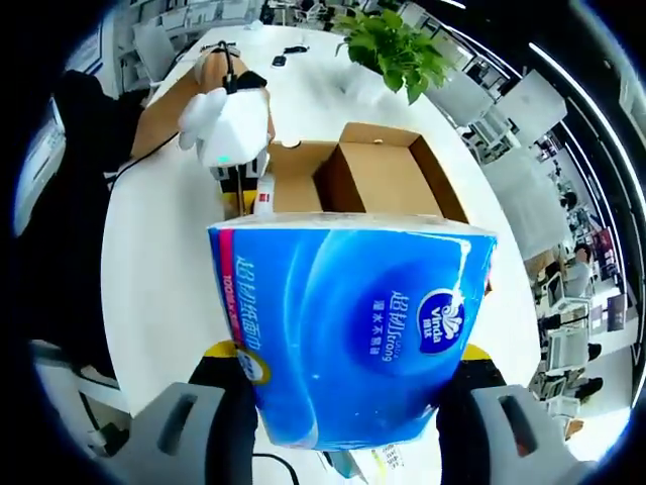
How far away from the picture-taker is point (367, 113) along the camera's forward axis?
1.790ft

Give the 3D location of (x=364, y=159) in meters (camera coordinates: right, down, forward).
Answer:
(0.042, -0.137, 0.314)

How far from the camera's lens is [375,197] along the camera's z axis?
293 millimetres

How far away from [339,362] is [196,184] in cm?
36.6

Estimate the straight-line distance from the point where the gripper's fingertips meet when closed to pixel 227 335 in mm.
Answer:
205

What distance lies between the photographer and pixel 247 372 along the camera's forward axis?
6.4 centimetres

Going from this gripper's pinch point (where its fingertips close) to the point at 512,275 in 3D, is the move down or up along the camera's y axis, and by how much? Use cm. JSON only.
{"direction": "down", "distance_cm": 4.3}

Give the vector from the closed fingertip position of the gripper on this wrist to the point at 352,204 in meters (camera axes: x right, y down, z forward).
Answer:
(0.010, -0.116, 0.175)

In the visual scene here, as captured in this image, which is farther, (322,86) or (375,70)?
(322,86)

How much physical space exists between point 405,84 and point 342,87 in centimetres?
21.8

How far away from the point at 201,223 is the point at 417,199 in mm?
343

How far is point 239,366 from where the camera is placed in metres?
0.071

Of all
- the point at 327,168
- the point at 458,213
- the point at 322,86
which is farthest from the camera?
the point at 322,86

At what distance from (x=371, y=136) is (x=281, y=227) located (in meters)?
0.329

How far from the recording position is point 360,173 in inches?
11.81

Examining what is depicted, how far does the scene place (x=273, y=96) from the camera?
441 millimetres

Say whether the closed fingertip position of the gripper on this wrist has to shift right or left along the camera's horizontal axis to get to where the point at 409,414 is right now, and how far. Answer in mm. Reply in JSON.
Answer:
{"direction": "right", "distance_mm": 19}

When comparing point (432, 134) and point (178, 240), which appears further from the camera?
point (432, 134)

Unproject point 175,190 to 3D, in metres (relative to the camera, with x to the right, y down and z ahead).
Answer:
(-0.278, -0.096, 0.276)

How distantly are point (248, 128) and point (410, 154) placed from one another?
12.12 inches

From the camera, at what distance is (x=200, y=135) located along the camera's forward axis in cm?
13.5

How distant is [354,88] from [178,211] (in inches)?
22.63

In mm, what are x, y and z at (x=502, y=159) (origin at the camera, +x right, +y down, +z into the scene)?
(736, -392, 684)

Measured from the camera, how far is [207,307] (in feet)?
0.795

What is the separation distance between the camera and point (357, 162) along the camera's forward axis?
1.006 feet

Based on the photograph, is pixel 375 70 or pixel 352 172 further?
pixel 375 70

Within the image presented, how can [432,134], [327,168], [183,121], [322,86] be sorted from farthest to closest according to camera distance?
[432,134] → [322,86] → [327,168] → [183,121]
